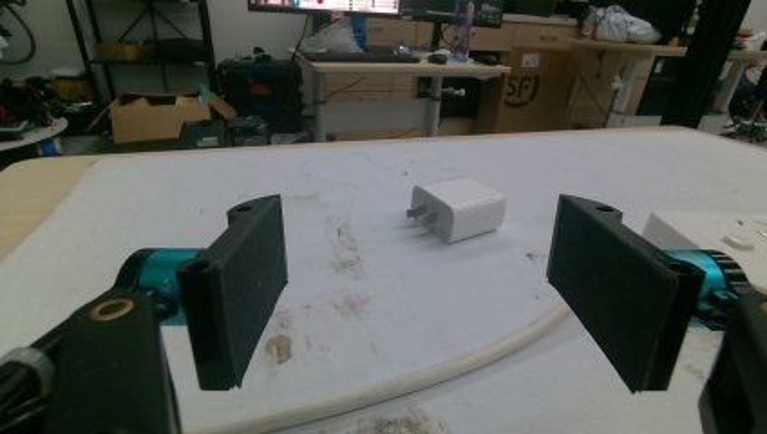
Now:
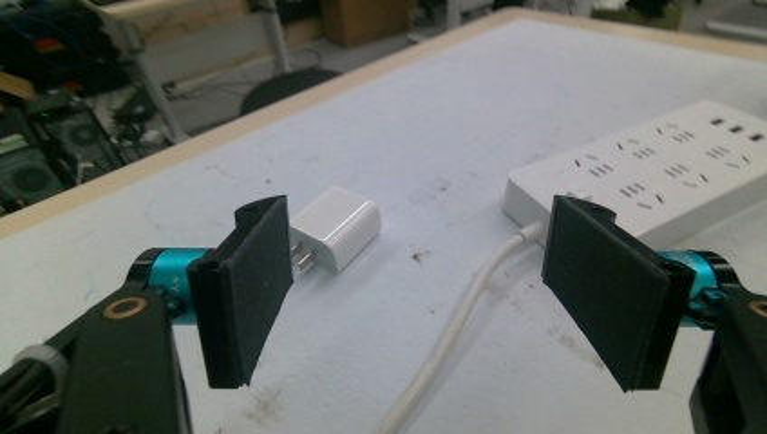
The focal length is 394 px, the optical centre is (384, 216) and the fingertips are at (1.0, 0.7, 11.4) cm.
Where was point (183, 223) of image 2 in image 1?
[327, 178]
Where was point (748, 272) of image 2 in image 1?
out of view
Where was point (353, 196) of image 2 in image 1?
[486, 188]
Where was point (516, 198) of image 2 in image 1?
[658, 231]
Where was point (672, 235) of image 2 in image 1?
out of view
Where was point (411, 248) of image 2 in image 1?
[527, 249]
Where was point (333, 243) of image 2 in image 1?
[459, 209]
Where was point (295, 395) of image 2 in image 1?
[382, 308]
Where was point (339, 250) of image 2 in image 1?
[461, 218]
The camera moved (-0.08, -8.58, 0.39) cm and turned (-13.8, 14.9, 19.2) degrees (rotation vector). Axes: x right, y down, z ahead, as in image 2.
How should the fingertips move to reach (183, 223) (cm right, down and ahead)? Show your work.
Same point in image 1: (327, 178)
Lens distortion: small
Corrected for the turn = (327, 178) rotated by (13.8, -14.9, -19.2) degrees = (183, 115)
Disparity in y = 115 - 223 = -108 px
Pixels from centre = 115 - 216 = -101 px
Depth = (focal length × move down - pixels from centre × move ahead) / disparity = (394 × (-8.58) - (-101) × 0.39) / (-108) = (-3380.52 - (-39.39)) / (-108) = -3341.13 / (-108) = 30.9 cm
Right of the camera = (x - centre x) × depth / focal length = (183 - 384) × 30.9 / 394 = -15.8 cm
Down from the camera = (y - centre y) × depth / focal length = (223 - 216) × 30.9 / 394 = 0.5 cm
From the fingertips = (right, down, depth) - fingertips = (-15.8, 0.5, 30.9) - (1.0, 0.7, 11.4) = (-16.8, -0.2, 19.5) cm
Between the fingers? no
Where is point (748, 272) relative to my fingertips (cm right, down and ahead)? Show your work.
Same point in image 1: out of view, so can't triangulate
Estimated depth ≈ 23.5 cm
Right of the camera ≈ 21.9 cm
Down from the camera ≈ 3.3 cm
From the fingertips = (right, down, depth) - fingertips = (21.9, 3.3, 23.5) - (1.0, 0.7, 11.4) = (20.9, 2.6, 12.1) cm
Between the fingers? no
